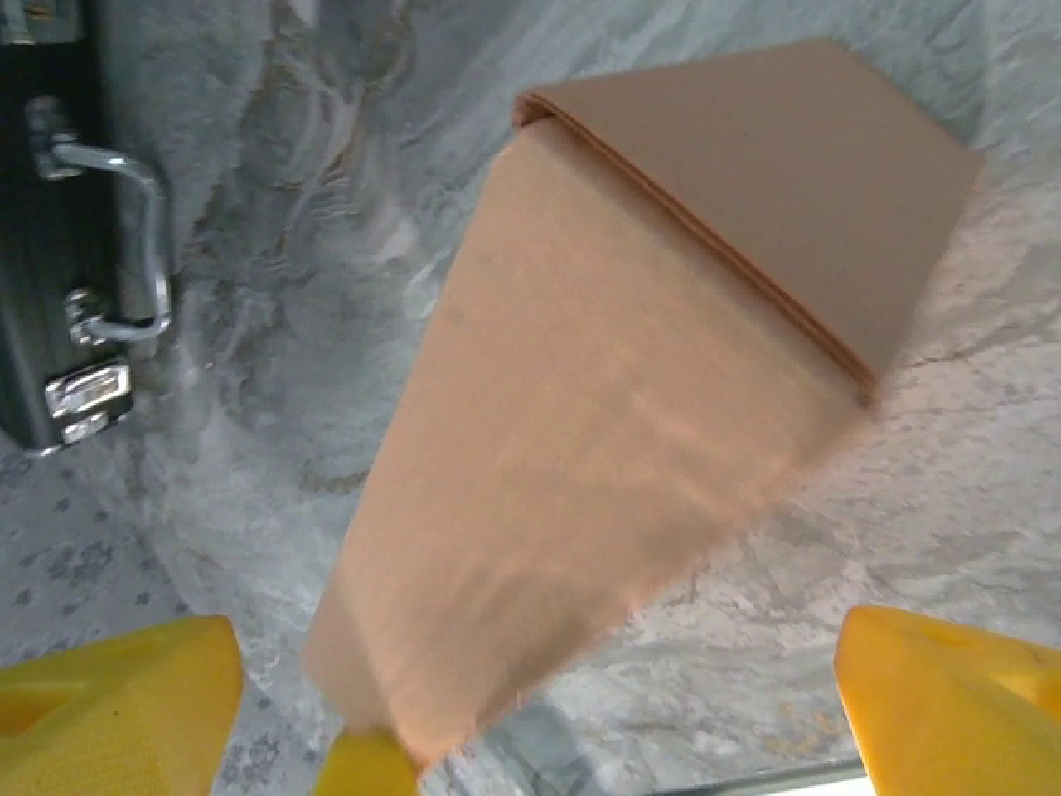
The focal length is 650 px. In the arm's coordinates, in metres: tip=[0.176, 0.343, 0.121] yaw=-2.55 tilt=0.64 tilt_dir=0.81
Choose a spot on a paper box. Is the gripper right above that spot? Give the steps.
Paper box: pixel (624, 236)
Going straight down, the gripper lands at: (776, 355)
Error right in the image ≈ 0.008 m (measured parallel to the ground, though from here the point appears left of the landing spot)
Error up in the image ≈ 0.060 m
Image right, in the arm's axes = (cos(yaw), sin(yaw)) = (cos(-2.55), sin(-2.55)) = (-0.830, -0.558)
Image up, in the arm's axes = (-sin(yaw), cos(yaw)) = (0.558, -0.830)
Move = error right · image right + error up · image up = 0.008 · (-0.830, -0.558) + 0.060 · (0.558, -0.830) = (0.027, -0.054) m
Target = tip + move = (0.176, 0.343) + (0.027, -0.054) = (0.203, 0.289) m
Distance to move = √(0.027² + (-0.054)²) = 0.060 m
Lined up (within 0.02 m)? 0.060 ≥ 0.02, so no
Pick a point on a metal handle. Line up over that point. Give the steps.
Metal handle: pixel (60, 156)
Going straight down, the gripper lands at: (776, 355)
Error right in the image ≈ -0.276 m
Error up in the image ≈ 0.027 m
Image right, in the arm's axes = (cos(yaw), sin(yaw)) = (cos(-2.55), sin(-2.55)) = (-0.830, -0.558)
Image up, in the arm's axes = (-sin(yaw), cos(yaw)) = (0.558, -0.830)
Move = error right · image right + error up · image up = -0.276 · (-0.830, -0.558) + 0.027 · (0.558, -0.830) = (0.244, 0.132) m
Target = tip + move = (0.176, 0.343) + (0.244, 0.132) = (0.420, 0.475) m
Distance to move = √(0.244² + 0.132²) = 0.277 m
Lined up already (within 0.02 m)? 0.277 ≥ 0.02, so no
